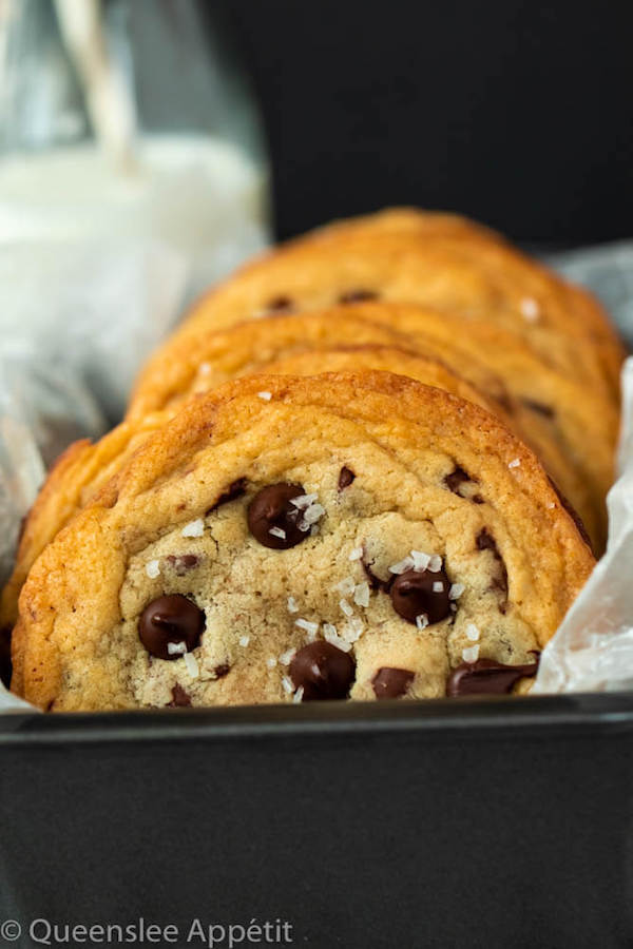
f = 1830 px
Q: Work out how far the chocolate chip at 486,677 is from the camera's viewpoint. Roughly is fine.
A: 30cm
